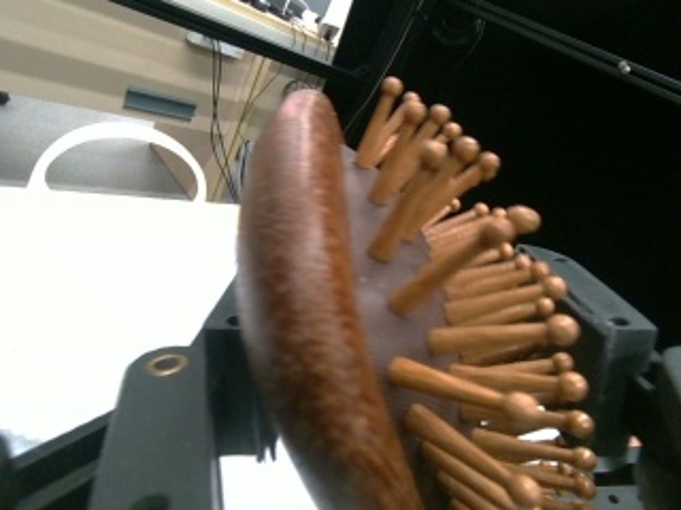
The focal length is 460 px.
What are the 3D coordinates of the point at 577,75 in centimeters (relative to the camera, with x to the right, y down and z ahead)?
(59.0, -44.8, 112.2)

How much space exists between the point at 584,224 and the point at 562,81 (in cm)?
36.8

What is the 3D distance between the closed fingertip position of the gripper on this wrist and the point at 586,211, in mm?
1196

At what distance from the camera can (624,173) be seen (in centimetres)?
106.3

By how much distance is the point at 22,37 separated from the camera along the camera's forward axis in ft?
3.73

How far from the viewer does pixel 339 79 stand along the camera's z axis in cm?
132.9

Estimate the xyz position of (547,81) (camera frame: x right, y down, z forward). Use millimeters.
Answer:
(542, -454, 1184)

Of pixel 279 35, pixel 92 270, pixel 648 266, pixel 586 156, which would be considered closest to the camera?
pixel 92 270

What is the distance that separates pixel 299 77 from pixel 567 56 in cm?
87.8

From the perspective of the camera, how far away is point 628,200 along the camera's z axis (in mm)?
1062

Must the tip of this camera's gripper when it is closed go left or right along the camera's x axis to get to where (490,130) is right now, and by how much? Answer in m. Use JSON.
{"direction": "right", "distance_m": 0.424}

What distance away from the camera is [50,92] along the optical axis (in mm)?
1254

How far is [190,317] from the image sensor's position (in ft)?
1.16

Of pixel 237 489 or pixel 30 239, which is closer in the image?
pixel 237 489

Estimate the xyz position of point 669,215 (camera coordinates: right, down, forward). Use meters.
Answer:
(0.738, -0.089, 1.005)

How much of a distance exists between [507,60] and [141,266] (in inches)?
48.33

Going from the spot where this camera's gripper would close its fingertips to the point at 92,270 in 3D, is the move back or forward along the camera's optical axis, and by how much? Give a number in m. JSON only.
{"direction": "forward", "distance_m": 0.237}

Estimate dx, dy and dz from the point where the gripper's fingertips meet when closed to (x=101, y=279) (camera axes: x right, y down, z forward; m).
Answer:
(-0.190, 0.010, 0.234)

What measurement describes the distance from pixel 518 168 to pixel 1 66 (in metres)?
1.36

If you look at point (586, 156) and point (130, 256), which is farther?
point (586, 156)

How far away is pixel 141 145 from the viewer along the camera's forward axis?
1.99 meters

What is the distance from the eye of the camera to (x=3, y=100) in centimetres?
177.9

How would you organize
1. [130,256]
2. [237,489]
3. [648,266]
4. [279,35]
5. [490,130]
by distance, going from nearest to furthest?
[237,489] → [130,256] → [648,266] → [490,130] → [279,35]

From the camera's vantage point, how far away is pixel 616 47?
1.04 m

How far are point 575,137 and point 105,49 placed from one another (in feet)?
4.10

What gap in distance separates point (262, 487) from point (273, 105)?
5.014 ft
